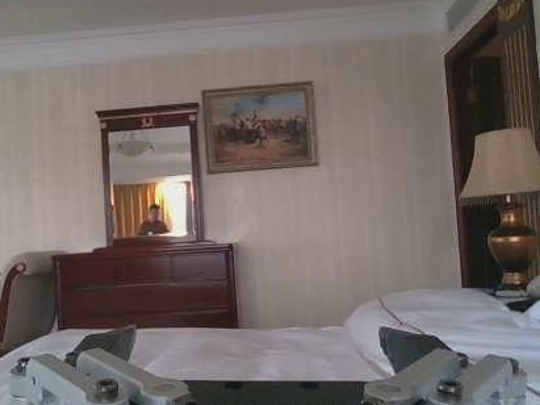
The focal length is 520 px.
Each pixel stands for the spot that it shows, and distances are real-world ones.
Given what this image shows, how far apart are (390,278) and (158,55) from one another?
2.315 m

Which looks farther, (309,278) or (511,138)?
(309,278)

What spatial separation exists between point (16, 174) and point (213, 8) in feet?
6.116

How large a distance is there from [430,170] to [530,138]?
1321mm

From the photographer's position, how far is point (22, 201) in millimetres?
3671

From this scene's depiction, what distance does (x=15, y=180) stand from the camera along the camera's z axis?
3.680 m

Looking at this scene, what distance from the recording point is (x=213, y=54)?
375.7 centimetres

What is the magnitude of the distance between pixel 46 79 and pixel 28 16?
0.489 m

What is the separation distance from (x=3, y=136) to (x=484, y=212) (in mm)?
3437

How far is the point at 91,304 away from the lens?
125.33 inches

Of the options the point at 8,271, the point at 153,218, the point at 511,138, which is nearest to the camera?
the point at 511,138

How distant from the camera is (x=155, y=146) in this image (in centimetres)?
367.1

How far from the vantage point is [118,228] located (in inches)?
143.31

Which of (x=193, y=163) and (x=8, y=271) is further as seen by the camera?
(x=193, y=163)

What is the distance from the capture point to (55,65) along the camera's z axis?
3737 millimetres

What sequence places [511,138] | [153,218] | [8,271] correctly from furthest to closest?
[153,218], [8,271], [511,138]

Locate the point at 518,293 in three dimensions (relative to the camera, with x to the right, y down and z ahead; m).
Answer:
(1.036, 0.384, 2.209)

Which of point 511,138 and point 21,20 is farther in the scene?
point 21,20

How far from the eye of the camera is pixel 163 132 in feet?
12.056

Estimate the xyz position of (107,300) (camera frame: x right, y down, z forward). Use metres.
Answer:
(-1.035, 0.622, 3.184)

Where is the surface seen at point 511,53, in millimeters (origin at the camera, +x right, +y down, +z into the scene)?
(1238, -766, 2746)

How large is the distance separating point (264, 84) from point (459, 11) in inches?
53.68

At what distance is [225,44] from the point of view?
12.336 ft
